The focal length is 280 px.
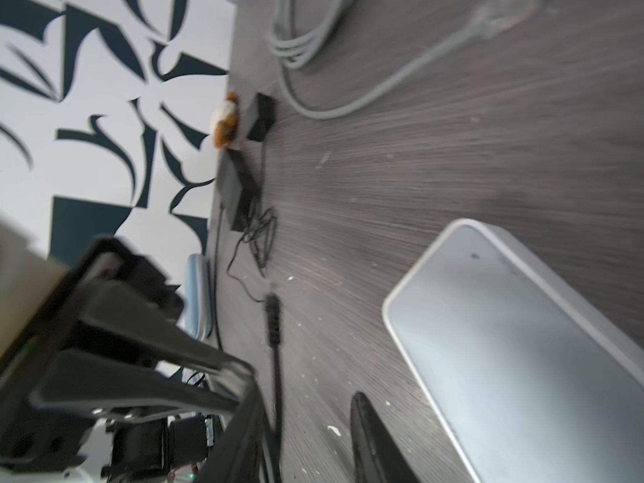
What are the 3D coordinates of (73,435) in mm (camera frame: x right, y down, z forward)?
(-126, 92, 133)

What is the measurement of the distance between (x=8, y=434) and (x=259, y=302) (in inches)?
10.20

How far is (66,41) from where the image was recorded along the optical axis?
0.499m

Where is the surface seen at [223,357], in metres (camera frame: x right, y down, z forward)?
(-0.046, 0.050, 0.125)

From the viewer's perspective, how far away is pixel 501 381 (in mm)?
109

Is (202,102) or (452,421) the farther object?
(202,102)

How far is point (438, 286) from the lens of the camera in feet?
0.439

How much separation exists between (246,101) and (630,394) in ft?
1.713

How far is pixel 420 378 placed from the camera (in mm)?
137

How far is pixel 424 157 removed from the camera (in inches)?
6.80

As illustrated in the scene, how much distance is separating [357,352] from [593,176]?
0.510ft

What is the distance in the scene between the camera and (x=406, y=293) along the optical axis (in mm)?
148

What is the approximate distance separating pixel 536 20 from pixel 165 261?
2.376 ft

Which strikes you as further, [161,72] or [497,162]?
[161,72]

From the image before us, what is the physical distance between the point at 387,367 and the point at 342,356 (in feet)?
0.149

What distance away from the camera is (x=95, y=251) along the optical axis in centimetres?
14.5

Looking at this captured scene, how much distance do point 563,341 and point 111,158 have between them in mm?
731

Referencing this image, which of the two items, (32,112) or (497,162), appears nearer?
(497,162)

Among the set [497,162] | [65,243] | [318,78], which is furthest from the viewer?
[65,243]

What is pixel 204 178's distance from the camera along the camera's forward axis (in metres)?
0.674

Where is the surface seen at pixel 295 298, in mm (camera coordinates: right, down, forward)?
(-28, 55, 282)

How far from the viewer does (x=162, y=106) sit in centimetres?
60.1

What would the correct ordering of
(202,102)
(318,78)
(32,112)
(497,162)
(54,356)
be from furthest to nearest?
1. (202,102)
2. (32,112)
3. (318,78)
4. (497,162)
5. (54,356)
